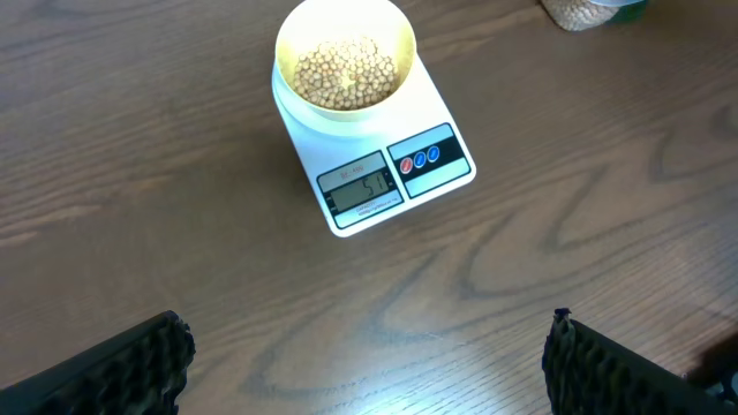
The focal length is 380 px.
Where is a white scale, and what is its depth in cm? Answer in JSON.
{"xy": [385, 161], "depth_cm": 35.6}
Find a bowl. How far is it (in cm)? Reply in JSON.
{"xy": [324, 21], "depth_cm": 34.5}
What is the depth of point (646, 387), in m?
0.063
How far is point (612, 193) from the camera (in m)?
0.374
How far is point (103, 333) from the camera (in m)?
0.334
